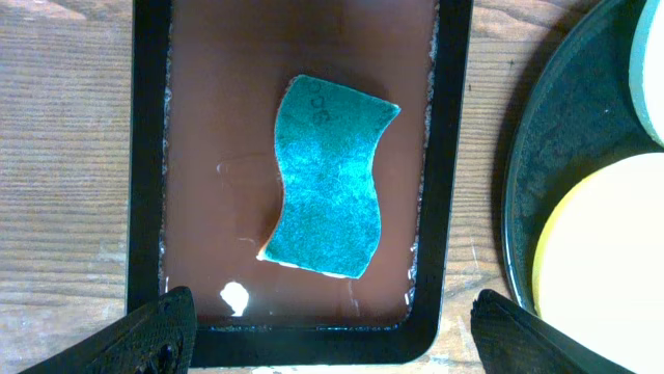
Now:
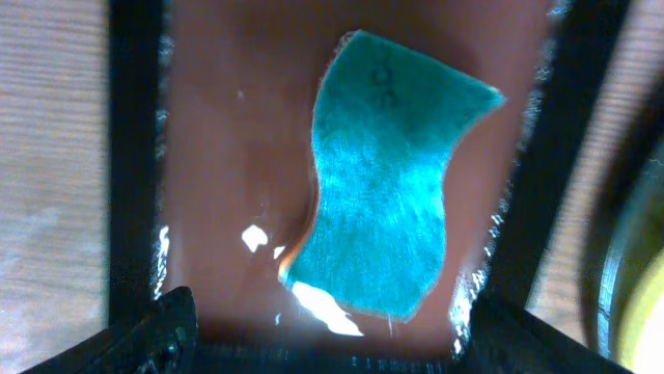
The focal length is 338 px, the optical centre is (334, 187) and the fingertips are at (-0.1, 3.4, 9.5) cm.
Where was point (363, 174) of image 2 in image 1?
[313, 171]
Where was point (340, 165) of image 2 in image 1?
[297, 167]
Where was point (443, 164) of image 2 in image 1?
[369, 159]
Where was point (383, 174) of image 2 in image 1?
[327, 170]
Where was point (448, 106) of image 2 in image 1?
[366, 118]
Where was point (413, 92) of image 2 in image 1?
[340, 111]
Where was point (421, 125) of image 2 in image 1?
[350, 132]
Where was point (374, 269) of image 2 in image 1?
[329, 242]
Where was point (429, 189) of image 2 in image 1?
[362, 178]
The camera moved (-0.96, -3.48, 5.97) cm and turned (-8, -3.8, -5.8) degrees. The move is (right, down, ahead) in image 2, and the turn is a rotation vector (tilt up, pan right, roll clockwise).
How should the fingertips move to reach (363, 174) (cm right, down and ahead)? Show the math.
Same point in image 1: (313, 171)
Lens distortion: small
With the camera's turn undone = (313, 171) rotated by (8, 3.8, 5.8) degrees = (339, 122)
Disparity in y = 122 - 174 = -52 px
Pixels from centre = 122 - 187 = -65 px
Depth = (focal length · move down - pixels from centre · move ahead) / disparity = (338 · (-3.48) - (-65) · 5.97) / (-52) = (-1176.24 - (-388.05)) / (-52) = -788.19 / (-52) = 15.2 cm
Right of the camera = (x - centre x) · depth / focal length = (363 - 334) · 15.2 / 338 = 1.3 cm
Down from the camera = (y - centre y) · depth / focal length = (174 - 187) · 15.2 / 338 = -0.6 cm
Offset = (right, down, depth) - fingertips = (1.3, -0.6, 15.2) - (-0.1, 3.4, 9.5) = (1.4, -4.0, 5.7) cm
If I closed now, would that point be between the fingertips? no
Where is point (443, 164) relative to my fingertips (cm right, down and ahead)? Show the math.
Same point in image 1: (369, 159)
Lens distortion: small
With the camera's turn undone = (369, 159) rotated by (8, 3.8, 5.8) degrees = (398, 115)
Disparity in y = 115 - 164 = -49 px
Pixels from centre = 115 - 187 = -72 px
Depth = (focal length · move down - pixels from centre · move ahead) / disparity = (338 · (-3.48) - (-72) · 5.97) / (-49) = (-1176.24 - (-429.84)) / (-49) = -746.4 / (-49) = 15.2 cm
Right of the camera = (x - centre x) · depth / focal length = (443 - 334) · 15.2 / 338 = 4.9 cm
Down from the camera = (y - centre y) · depth / focal length = (164 - 187) · 15.2 / 338 = -1.0 cm
Offset = (right, down, depth) - fingertips = (4.9, -1.0, 15.2) - (-0.1, 3.4, 9.5) = (5.0, -4.4, 5.7) cm
If I closed now, would that point be between the fingertips? no
